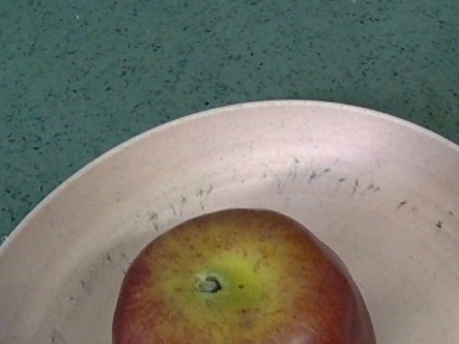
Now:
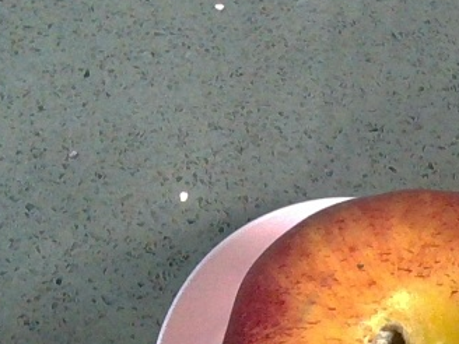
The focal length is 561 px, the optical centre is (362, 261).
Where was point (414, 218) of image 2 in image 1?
moved
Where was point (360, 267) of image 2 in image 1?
moved
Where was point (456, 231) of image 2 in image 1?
moved
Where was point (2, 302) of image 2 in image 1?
[441, 78]
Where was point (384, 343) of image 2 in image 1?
moved
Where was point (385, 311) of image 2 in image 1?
moved
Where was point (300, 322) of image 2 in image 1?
moved
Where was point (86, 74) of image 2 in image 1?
out of view
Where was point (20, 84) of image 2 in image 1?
out of view
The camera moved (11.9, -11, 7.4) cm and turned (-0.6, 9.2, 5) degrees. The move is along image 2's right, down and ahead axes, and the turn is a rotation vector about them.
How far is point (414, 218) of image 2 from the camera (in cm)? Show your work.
In image 1: it moved, so can't triangulate
Depth by eye ≈ 9.1 cm
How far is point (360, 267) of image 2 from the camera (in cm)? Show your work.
In image 1: it moved, so can't triangulate
Depth by eye ≈ 8.6 cm
